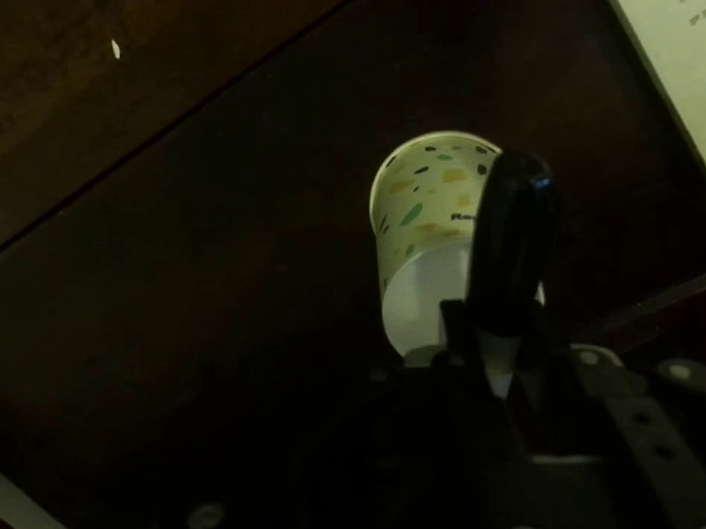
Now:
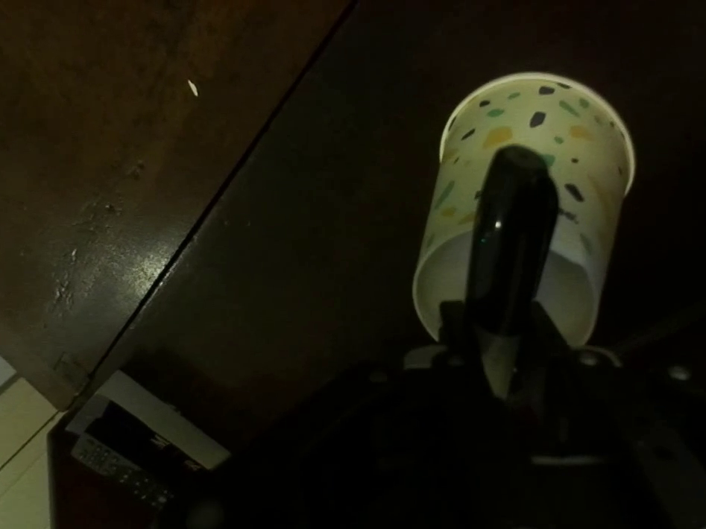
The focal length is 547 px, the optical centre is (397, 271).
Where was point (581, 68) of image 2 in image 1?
[510, 124]
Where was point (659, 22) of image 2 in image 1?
[574, 103]
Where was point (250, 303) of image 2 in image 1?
[110, 300]
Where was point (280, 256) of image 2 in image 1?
[167, 250]
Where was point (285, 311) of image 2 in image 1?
[153, 312]
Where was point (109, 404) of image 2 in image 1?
out of view
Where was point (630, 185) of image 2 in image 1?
hidden
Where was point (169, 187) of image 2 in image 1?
[43, 150]
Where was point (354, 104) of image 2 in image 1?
[300, 108]
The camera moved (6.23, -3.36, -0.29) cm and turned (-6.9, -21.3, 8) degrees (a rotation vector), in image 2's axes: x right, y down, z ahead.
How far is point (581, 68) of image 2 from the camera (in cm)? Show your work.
Match in image 1: (510, 124)
Lens distortion: small
Corrected for the turn = (510, 124) rotated by (6.9, 21.3, -8) degrees = (730, -15)
Disparity in x = 730 - 581 = 149 px
Pixels from centre = 730 - 397 = 333 px
Depth = (focal length * move right - pixels from centre * move ahead) / disparity = (547 * 6.23 - 333 * (-0.29)) / 149 = (3407.81 - (-96.57)) / 149 = 3504.38 / 149 = 23.5 cm
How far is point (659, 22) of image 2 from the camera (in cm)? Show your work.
Match in image 1: (574, 103)
Lens distortion: small
Corrected for the turn = (574, 103) rotated by (6.9, 21.3, -8) degrees = (821, -68)
Disparity in x = 821 - 659 = 162 px
Pixels from centre = 821 - 397 = 424 px
Depth = (focal length * move right - pixels from centre * move ahead) / disparity = (547 * 6.23 - 424 * (-0.29)) / 162 = (3407.81 - (-122.96)) / 162 = 3530.77 / 162 = 21.8 cm
